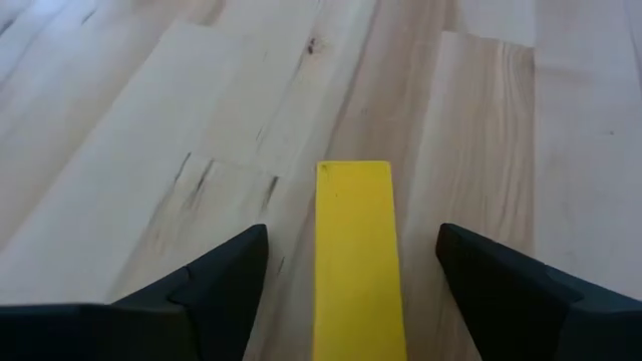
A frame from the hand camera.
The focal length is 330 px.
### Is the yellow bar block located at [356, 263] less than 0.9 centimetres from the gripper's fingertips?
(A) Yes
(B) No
B

